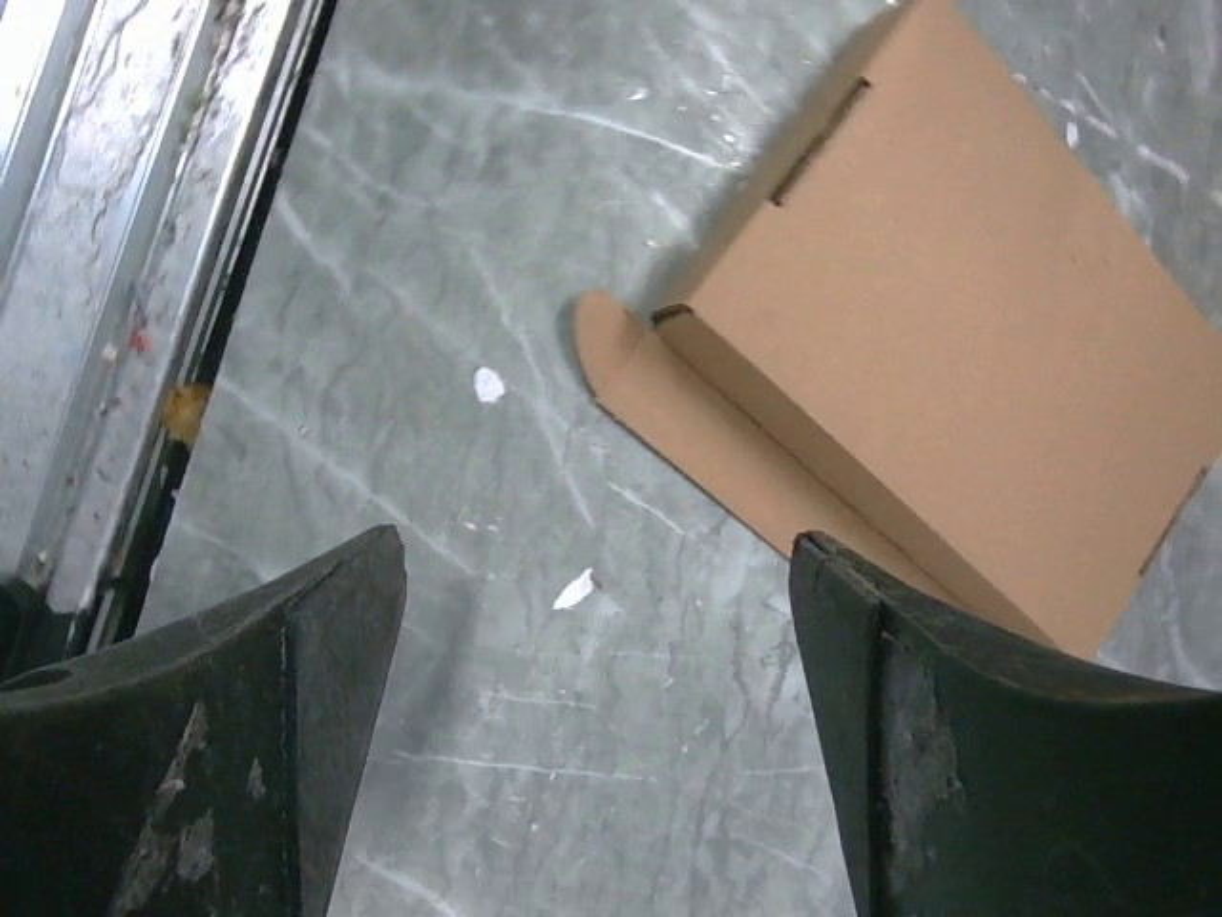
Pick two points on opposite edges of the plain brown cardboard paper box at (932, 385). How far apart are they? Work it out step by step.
Real size: about 16.3 cm
Opposite edges: (770, 541), (1114, 212)
Size in the image = sqrt((1114 - 770)^2 + (541 - 212)^2) = 476 px
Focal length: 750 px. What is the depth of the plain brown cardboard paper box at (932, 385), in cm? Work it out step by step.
Depth = focal length * real size / size in the image = 750 * 16.3 / 476 = 25.7 cm
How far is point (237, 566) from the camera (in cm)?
21.3
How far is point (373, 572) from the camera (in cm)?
13.1
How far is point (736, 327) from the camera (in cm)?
21.6
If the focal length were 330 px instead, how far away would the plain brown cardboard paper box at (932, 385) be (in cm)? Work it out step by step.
Depth = focal length * real size / size in the image = 330 * 16.3 / 476 = 11.3 cm
